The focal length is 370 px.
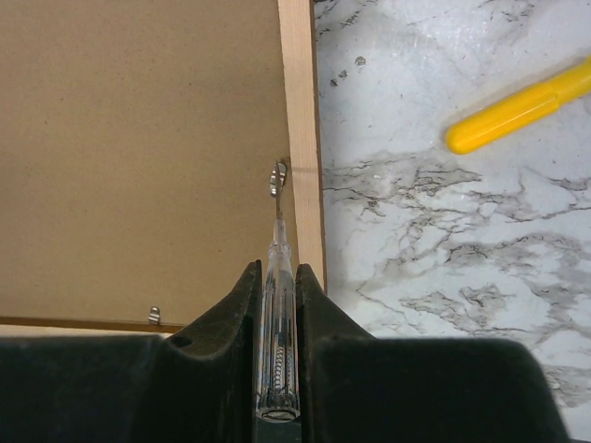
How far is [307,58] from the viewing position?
0.577 feet

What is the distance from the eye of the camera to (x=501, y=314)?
25.4 centimetres

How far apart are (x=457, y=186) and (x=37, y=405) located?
23.4 cm

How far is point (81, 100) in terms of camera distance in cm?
21.8

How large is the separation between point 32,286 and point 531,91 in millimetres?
370

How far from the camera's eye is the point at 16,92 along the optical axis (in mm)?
220

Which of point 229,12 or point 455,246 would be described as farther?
point 455,246

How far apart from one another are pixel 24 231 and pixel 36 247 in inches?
0.55

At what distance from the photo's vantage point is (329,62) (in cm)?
21.2

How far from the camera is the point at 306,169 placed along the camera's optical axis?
0.665 ft

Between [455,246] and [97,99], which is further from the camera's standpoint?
[455,246]

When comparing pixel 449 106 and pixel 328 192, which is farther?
pixel 328 192

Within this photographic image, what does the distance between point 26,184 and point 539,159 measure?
32.9 centimetres

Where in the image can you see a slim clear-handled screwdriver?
[278,352]

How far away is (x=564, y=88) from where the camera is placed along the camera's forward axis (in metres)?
0.185

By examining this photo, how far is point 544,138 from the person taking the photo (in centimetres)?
20.9

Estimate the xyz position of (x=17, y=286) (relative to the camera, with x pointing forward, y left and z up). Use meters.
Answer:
(0.294, 0.225, -0.052)

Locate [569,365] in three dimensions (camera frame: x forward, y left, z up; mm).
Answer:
(261, -199, -105)
